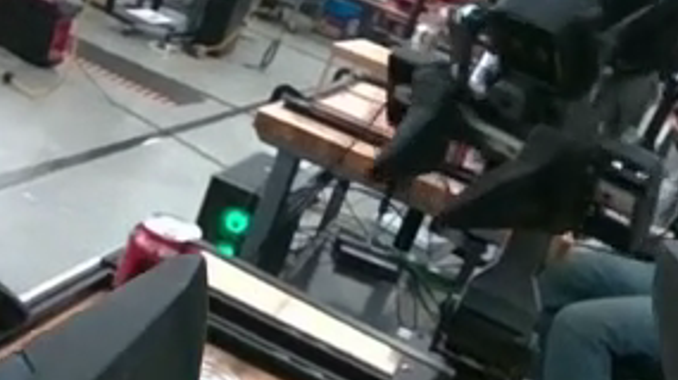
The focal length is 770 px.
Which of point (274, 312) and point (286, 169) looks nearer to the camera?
point (274, 312)

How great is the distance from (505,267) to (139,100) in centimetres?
410.8

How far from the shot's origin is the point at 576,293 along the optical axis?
2.086 m

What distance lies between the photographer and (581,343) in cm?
194.6

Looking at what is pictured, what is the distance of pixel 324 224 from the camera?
109.86 inches

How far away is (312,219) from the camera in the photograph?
286.1cm

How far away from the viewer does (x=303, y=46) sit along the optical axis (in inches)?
232.63

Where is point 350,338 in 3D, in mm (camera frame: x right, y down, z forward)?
(13, 164, 865)

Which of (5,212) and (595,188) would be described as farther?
(5,212)

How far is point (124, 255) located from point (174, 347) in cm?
61.1

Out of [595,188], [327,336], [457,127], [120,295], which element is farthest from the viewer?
[327,336]

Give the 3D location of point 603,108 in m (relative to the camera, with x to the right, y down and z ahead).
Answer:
(0.154, -0.048, 0.446)

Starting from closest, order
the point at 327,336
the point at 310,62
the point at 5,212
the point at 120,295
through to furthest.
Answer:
the point at 120,295 → the point at 327,336 → the point at 5,212 → the point at 310,62

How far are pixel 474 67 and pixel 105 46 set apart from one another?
5293mm

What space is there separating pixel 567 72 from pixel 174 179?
10.946ft

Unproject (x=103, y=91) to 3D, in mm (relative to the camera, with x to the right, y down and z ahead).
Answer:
(-1394, -587, 4541)

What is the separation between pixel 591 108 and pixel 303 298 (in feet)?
1.800

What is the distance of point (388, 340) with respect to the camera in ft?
2.875

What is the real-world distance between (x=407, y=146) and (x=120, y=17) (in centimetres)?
569.9

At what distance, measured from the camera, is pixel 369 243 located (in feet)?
9.399

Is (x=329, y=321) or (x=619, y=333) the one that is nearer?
(x=329, y=321)

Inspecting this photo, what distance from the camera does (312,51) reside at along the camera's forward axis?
5910 mm

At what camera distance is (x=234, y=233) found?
237.6cm
